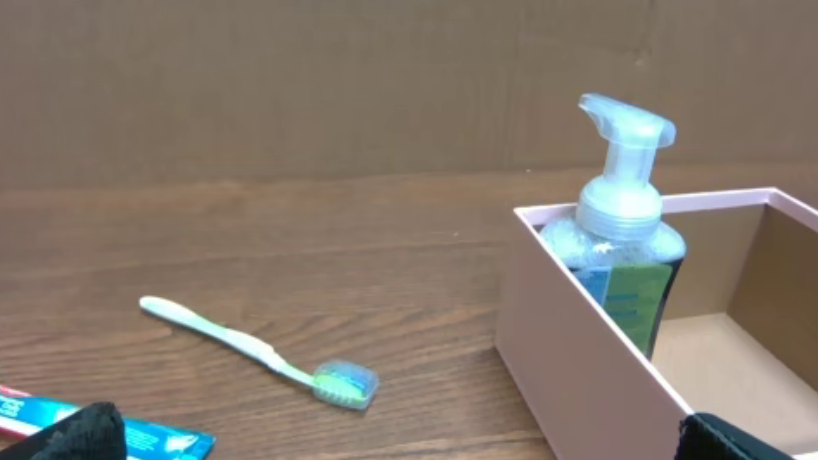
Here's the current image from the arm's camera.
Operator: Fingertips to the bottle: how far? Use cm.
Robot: 23.0
